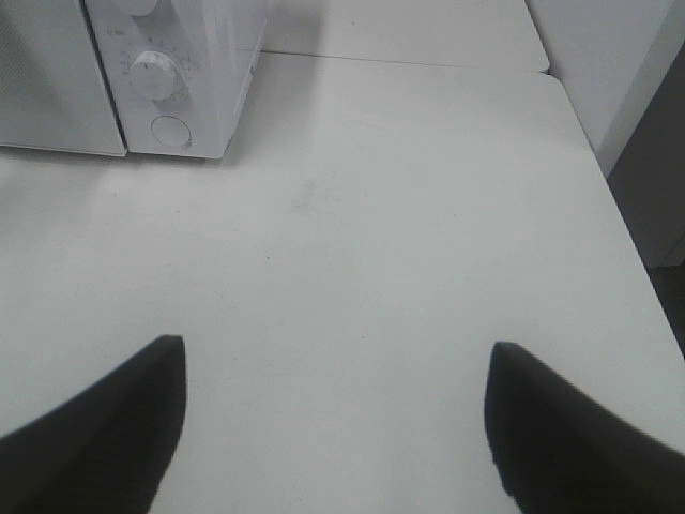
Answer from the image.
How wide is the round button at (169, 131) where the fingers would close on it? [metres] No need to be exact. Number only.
0.04
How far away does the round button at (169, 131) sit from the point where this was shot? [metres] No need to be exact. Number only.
0.50
